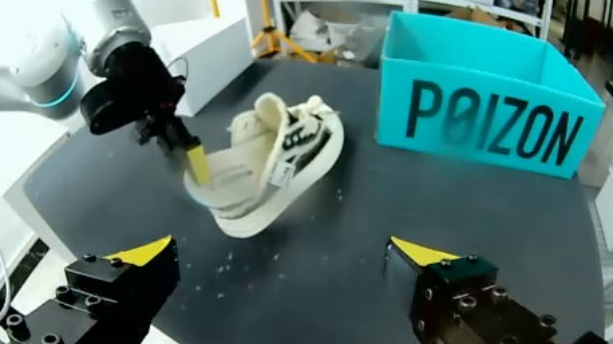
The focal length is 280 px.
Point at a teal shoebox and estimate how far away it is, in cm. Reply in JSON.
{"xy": [471, 91], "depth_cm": 32.6}
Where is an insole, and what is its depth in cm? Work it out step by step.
Position in the image: (236, 167)
Edges: (226, 150), (246, 200)
Apparent size = sqrt((246 - 226)^2 + (200 - 150)^2) = 54 px
Physical size ≈ 6.8 cm
Distance from the camera = focal length * physical size / apparent size = 280 * 6.8 / 54 = 35.3 cm
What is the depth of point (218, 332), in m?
0.255
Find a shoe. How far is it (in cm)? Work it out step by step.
Position in the image: (284, 149)
Edges: (233, 121), (300, 194)
Apparent size = sqrt((300 - 233)^2 + (194 - 121)^2) = 99 px
Physical size ≈ 13.5 cm
Distance from the camera = focal length * physical size / apparent size = 280 * 13.5 / 99 = 38.2 cm
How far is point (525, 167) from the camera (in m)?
0.344
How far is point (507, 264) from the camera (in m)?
0.249
